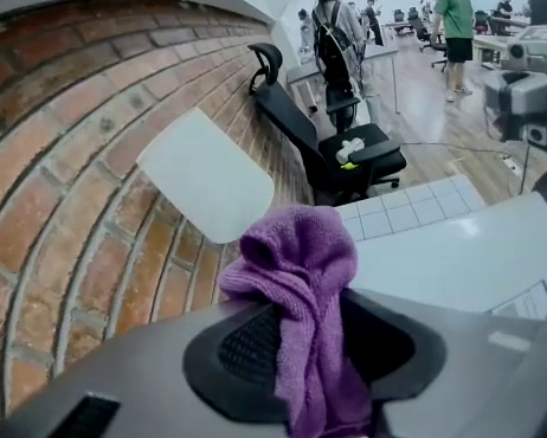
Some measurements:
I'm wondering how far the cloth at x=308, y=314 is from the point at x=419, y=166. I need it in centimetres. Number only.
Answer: 163
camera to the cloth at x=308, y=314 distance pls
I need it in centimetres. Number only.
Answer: 9
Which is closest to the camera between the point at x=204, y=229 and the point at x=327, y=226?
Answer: point at x=327, y=226
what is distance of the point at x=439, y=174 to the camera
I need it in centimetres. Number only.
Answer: 100
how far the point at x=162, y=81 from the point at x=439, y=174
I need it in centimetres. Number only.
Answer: 169
